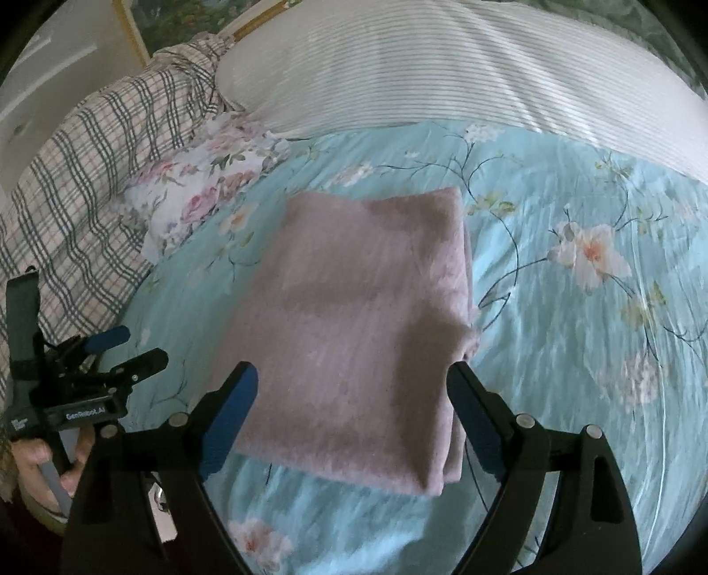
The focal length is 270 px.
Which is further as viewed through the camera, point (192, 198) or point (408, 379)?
point (192, 198)

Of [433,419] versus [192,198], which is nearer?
[433,419]

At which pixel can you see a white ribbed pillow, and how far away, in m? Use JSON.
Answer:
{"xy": [443, 75], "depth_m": 0.340}

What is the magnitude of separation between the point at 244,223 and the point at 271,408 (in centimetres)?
36.8

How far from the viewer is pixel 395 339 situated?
0.185 meters

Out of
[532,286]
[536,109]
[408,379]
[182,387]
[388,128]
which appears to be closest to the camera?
[408,379]

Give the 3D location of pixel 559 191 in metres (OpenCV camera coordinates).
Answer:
(0.270, -0.133, 0.263)

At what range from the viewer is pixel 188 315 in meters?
0.342

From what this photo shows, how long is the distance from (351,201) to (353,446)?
0.914 feet

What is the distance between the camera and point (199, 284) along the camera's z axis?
0.382 metres

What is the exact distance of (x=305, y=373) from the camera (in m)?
0.195

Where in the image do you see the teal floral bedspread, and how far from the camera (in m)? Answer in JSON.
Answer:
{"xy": [575, 354], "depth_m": 0.160}

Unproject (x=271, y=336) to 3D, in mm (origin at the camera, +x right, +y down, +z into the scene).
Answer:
(-67, 36, 218)

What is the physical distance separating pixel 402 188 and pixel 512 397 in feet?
0.984

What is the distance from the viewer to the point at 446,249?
215mm

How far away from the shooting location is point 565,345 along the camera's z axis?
17.1 centimetres

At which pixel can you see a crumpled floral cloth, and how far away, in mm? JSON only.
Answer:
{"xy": [208, 195], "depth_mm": 520}

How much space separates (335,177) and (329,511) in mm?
447

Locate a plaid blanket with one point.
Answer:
(89, 186)

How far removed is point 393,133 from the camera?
443 mm

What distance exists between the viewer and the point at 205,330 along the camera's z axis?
1.017ft
